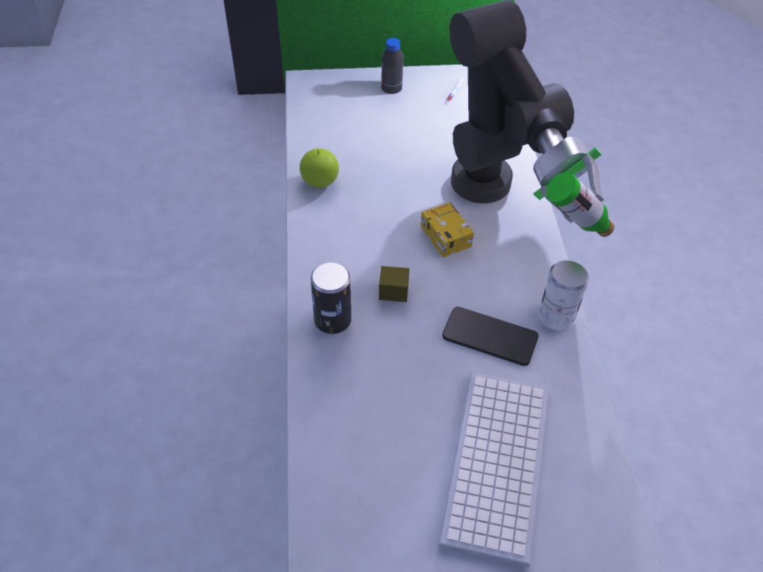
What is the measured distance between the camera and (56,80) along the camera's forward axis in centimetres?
331.9

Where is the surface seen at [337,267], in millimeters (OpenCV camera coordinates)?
(-73, -32, 1306)

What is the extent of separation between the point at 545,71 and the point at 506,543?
2685 mm

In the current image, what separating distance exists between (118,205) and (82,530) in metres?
1.231

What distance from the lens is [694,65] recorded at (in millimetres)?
3456

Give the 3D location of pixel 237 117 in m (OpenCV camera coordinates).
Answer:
(-0.585, -0.685, 3.184)

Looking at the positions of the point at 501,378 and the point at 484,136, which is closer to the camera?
the point at 501,378

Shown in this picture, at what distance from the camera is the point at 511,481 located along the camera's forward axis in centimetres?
118.1

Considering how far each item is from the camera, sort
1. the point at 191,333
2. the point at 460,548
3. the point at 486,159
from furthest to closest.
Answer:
1. the point at 191,333
2. the point at 486,159
3. the point at 460,548

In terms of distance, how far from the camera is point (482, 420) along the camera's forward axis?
1246mm

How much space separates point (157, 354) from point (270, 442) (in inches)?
19.02

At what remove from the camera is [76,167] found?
2983 millimetres

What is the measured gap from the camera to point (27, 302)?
2.571m

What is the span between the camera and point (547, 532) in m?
1.149

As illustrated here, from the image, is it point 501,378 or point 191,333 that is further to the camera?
point 191,333

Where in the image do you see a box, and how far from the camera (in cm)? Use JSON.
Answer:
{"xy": [446, 229], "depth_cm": 147.6}

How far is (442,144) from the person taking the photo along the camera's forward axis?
1.692 metres

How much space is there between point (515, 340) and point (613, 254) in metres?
1.515
